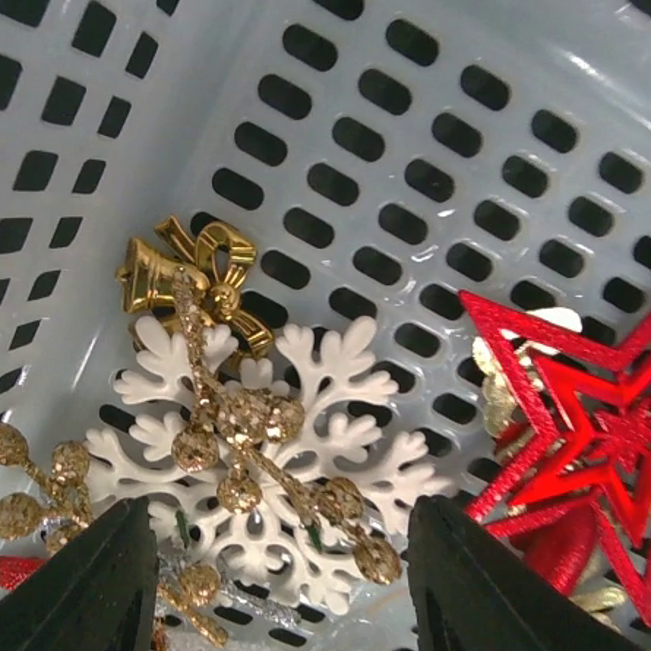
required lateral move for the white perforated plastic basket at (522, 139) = Right.
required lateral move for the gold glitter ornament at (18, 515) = Left.
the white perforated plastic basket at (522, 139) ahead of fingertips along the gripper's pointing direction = 4 centimetres.
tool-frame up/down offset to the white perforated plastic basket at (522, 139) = Up: 6 centimetres.
